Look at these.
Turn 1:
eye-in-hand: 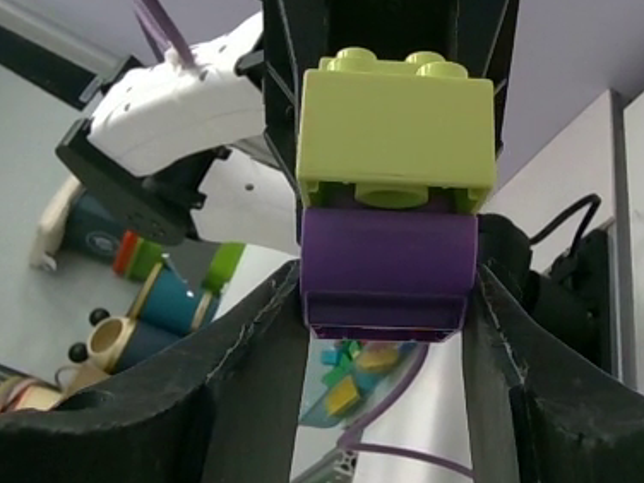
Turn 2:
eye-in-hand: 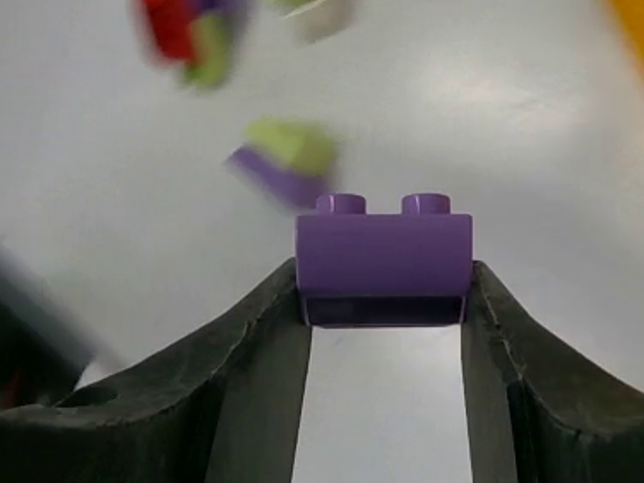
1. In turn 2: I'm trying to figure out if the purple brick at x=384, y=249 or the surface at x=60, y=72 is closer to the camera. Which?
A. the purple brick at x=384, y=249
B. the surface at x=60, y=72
A
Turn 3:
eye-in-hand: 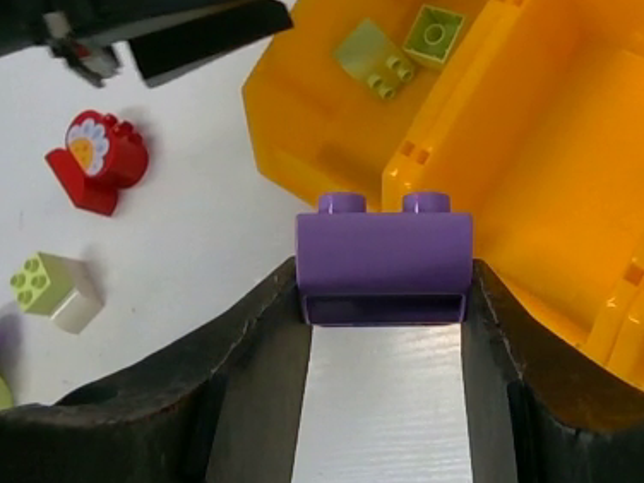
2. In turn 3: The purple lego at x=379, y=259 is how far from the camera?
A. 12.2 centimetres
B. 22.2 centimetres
A
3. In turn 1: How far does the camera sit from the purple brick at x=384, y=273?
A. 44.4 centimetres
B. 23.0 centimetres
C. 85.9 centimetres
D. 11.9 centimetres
D
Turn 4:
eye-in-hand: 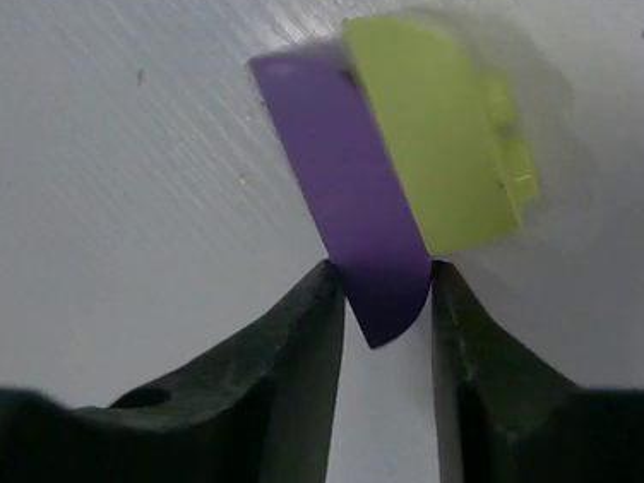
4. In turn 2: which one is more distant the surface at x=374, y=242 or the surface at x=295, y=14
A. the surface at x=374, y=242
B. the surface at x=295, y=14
B
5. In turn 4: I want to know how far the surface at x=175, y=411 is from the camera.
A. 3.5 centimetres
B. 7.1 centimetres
B
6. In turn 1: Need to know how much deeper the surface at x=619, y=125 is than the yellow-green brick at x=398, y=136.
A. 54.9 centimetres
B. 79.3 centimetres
A
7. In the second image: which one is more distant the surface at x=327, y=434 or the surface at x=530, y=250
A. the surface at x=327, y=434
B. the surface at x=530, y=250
A
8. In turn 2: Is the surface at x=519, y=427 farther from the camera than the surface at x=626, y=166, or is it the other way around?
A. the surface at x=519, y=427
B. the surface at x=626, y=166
B
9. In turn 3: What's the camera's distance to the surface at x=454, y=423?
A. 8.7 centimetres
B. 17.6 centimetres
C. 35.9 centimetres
C
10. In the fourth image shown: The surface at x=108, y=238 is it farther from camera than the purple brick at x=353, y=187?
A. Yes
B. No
A
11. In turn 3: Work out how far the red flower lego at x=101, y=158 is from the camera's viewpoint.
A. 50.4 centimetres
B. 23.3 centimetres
A
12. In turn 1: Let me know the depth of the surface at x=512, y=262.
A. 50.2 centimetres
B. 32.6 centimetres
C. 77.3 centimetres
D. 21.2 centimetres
A
